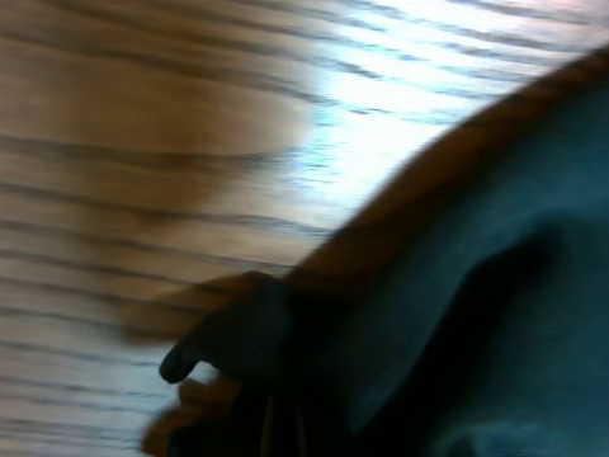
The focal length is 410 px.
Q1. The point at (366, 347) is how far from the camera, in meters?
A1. Approximately 0.089m

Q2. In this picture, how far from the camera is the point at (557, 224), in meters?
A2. Approximately 0.088m

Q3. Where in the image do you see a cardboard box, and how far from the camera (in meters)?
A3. I can't spot any cardboard box.

